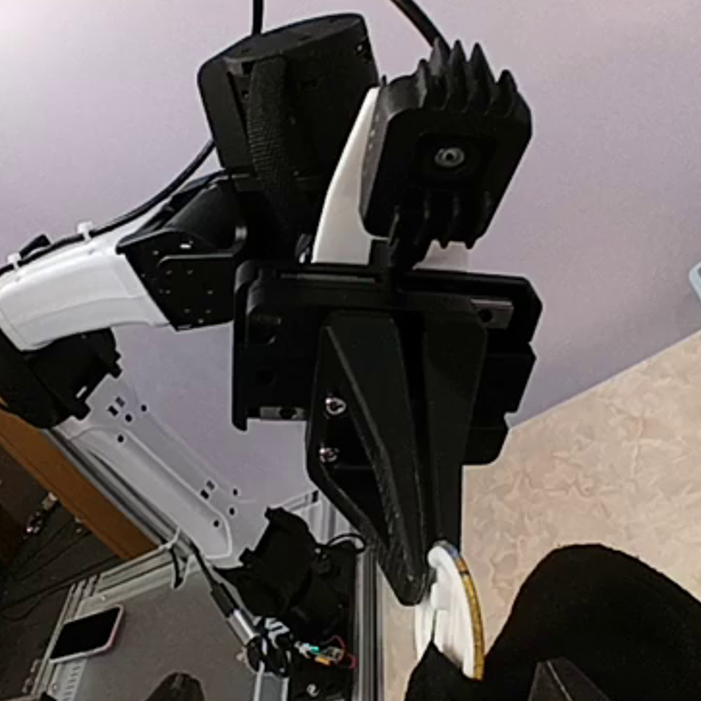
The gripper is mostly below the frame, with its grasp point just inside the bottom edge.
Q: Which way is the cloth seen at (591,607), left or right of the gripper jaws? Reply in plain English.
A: For the cloth seen at (591,607), it's right.
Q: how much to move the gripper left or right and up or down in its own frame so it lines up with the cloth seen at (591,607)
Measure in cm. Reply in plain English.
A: Shift 6 centimetres right and 3 centimetres down.
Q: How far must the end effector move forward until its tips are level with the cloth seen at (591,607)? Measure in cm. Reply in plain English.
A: 5 centimetres in the pointing direction.
